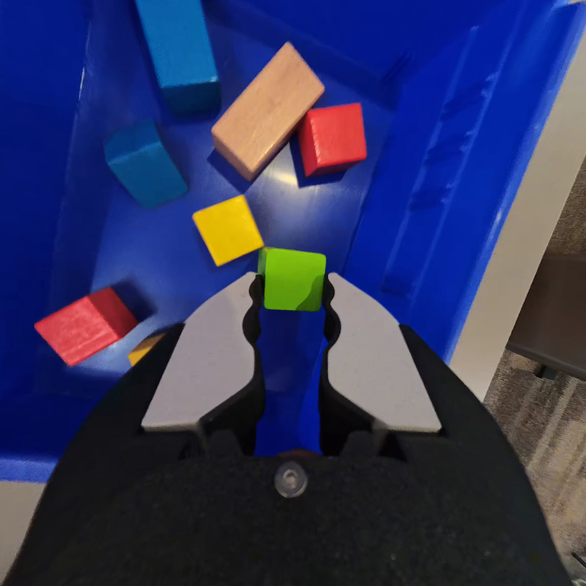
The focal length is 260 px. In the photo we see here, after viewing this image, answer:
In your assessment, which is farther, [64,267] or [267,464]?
[64,267]

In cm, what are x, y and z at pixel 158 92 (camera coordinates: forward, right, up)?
(15.7, -7.9, 11.7)

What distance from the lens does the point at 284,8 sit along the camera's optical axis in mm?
152

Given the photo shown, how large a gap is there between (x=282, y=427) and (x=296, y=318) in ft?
0.300

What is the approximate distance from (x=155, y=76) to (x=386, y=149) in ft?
0.490

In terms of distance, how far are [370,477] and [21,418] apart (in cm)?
20.4

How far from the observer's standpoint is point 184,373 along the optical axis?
7.4 cm

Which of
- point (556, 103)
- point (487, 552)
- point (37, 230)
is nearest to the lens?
point (487, 552)

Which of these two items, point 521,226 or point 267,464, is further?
point 521,226

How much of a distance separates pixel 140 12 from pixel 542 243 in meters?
0.320

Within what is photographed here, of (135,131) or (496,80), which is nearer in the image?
(496,80)

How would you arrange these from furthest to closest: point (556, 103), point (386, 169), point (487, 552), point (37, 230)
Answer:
point (556, 103), point (386, 169), point (37, 230), point (487, 552)

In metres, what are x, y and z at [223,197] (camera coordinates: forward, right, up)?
(0.173, -0.046, 0.062)

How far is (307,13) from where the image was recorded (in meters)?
0.151

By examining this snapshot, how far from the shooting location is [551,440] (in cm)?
128.4

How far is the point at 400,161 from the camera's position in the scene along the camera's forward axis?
0.538 feet

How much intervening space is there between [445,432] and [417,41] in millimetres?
198

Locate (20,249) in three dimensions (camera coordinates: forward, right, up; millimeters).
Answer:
(136, -140, 22)

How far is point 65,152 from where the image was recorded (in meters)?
0.148

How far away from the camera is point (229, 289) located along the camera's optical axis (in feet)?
0.363

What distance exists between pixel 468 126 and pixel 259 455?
0.223 metres

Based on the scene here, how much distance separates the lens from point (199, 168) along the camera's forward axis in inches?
6.61

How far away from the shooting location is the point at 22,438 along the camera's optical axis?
0.462 feet
